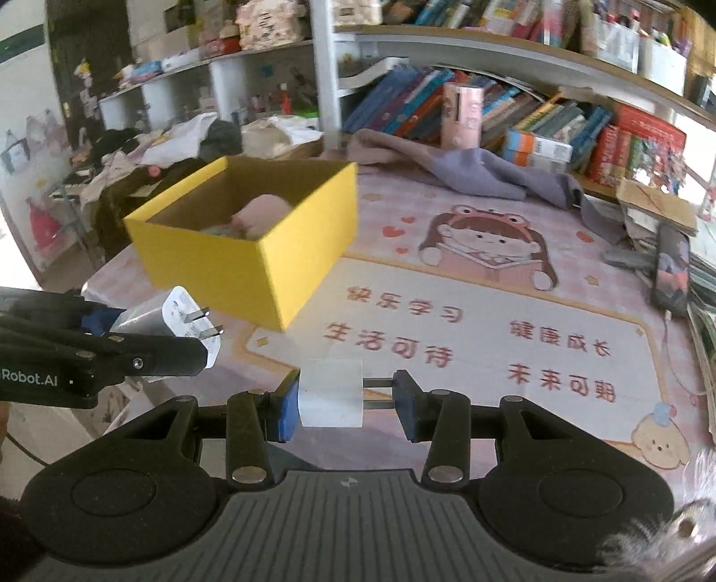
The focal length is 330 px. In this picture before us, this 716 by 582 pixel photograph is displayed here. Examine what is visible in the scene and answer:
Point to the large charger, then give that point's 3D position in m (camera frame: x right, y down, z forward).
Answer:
[179,320], at (-0.082, 0.011, 0.151)

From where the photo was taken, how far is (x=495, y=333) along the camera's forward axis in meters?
0.34

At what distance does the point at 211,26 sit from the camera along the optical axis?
2.711 feet

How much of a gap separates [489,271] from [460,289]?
0.06 metres

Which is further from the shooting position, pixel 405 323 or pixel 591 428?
pixel 405 323

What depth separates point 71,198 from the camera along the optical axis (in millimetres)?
878

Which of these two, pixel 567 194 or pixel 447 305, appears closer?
pixel 447 305

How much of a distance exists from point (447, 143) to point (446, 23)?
291mm

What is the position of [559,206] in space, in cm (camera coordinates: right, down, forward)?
(42.8, -18.4, 55.4)

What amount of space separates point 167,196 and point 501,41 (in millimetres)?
677

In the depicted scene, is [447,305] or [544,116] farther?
[544,116]

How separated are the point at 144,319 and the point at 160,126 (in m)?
1.29

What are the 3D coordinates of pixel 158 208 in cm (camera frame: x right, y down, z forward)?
(-26.1, -12.4, 40.1)

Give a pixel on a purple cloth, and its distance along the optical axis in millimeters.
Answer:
(488, 175), 563 millimeters

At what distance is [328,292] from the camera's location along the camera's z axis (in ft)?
1.33

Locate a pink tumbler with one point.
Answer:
(461, 117)

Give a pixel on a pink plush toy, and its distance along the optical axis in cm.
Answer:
(264, 211), 41.6 cm

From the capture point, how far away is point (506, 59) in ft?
2.03

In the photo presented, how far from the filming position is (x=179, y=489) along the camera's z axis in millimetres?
47

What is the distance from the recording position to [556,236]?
0.48 m

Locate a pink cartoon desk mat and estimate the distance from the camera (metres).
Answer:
(448,314), 0.368 metres

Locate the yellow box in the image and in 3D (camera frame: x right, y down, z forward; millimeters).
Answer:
[251,269], at (-89, -27, 306)

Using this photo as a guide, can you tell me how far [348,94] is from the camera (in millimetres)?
724
